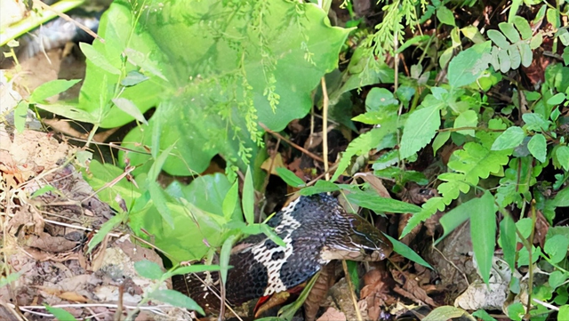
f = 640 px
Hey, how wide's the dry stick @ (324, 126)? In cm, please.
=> 0.5 centimetres
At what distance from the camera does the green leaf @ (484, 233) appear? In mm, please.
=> 417 millimetres
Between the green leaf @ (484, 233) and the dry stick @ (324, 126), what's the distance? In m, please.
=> 0.191 metres
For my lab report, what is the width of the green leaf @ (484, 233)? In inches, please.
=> 0.6 inches
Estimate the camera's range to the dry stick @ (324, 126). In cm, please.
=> 56.4 centimetres
